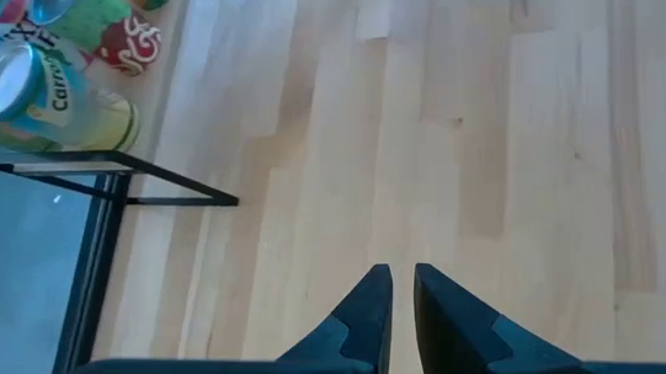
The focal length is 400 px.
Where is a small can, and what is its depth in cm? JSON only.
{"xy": [33, 95], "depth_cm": 30.8}
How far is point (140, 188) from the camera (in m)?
0.578
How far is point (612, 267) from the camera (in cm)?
35.6
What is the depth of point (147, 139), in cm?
38.5
